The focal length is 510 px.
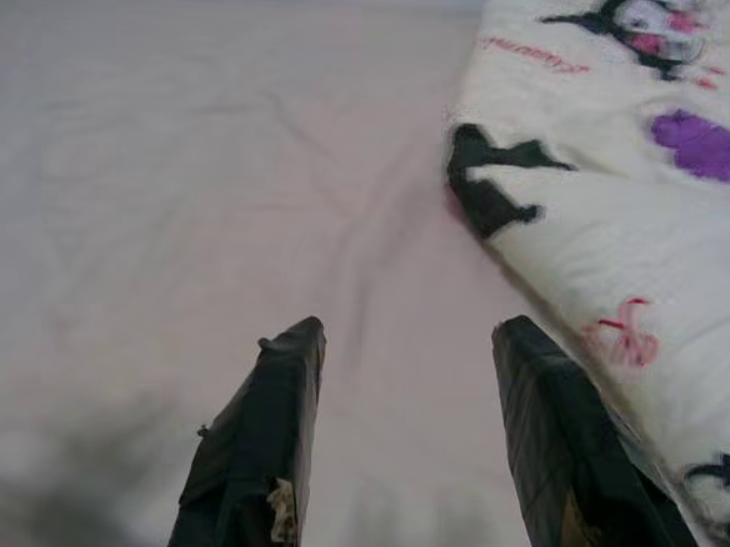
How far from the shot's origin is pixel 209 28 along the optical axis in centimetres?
84.7

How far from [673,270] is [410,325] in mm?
189

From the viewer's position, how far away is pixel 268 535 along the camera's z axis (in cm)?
6.3

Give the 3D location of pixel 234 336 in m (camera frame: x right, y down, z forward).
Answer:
(-0.108, 0.052, 0.414)

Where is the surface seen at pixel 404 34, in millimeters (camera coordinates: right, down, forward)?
(63, -385, 816)

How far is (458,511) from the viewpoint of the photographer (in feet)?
1.043

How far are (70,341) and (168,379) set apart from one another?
0.317 feet

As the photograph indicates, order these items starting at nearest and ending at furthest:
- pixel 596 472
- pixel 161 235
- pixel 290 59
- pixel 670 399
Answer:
pixel 596 472 < pixel 670 399 < pixel 161 235 < pixel 290 59

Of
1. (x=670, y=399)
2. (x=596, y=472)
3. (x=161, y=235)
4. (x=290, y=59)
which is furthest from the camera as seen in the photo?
(x=290, y=59)

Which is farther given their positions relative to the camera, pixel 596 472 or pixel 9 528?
pixel 9 528

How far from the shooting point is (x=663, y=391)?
1.006 ft

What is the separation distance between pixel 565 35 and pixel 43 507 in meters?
0.736

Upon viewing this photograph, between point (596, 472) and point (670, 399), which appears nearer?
point (596, 472)

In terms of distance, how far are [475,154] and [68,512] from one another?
43.1 centimetres

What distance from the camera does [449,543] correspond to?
30.7cm

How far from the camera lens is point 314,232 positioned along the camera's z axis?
0.492m

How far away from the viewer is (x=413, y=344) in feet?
1.317

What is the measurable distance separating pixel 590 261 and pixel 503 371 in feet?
0.935

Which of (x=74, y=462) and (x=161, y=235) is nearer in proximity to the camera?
(x=74, y=462)

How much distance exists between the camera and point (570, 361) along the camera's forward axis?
8.2 centimetres

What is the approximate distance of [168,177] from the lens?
557mm

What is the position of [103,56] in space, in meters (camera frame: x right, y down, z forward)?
(-0.419, -0.346, 0.805)

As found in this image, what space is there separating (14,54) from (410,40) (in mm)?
640
